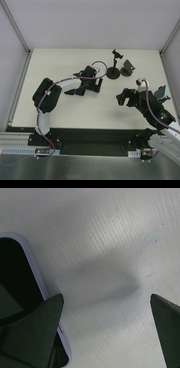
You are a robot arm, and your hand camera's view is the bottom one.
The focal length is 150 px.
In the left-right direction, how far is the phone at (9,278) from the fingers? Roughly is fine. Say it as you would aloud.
Nine centimetres to the left.
